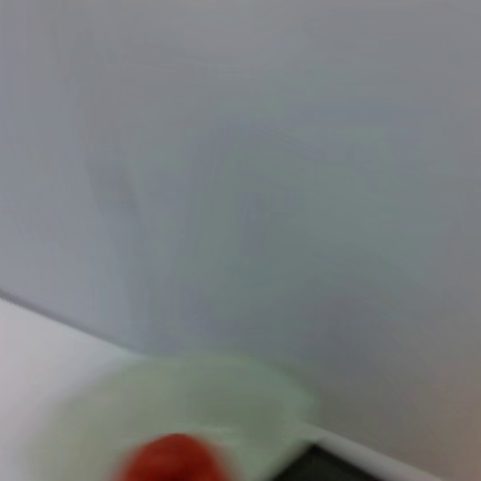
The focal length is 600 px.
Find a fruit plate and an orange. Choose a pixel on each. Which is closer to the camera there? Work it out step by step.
Fruit plate: at (192, 392), depth ≈ 54.6 cm
Orange: at (173, 460), depth ≈ 42.5 cm
Comparison: 42.5 < 54.6
Closer to the camera: orange
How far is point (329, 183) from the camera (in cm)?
42.3
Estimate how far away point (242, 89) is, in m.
0.427
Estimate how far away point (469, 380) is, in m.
0.431
